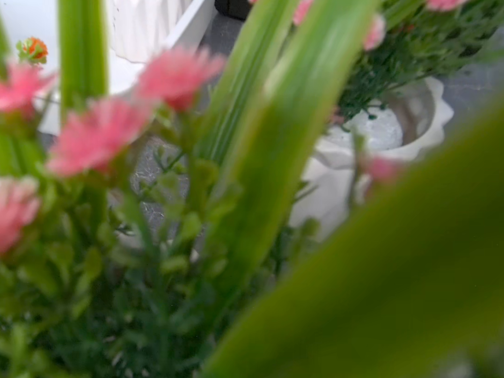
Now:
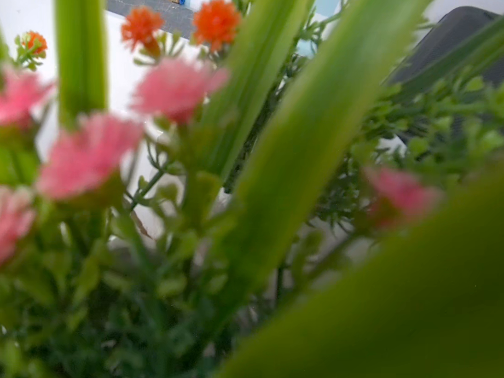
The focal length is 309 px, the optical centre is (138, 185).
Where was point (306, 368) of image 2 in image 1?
on the gripper
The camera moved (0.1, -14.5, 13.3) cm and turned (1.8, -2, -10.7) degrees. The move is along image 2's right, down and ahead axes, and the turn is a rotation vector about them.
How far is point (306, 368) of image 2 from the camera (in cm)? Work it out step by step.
Match in image 1: it moves with the camera, so can't triangulate
Estimated depth: about 3.5 cm
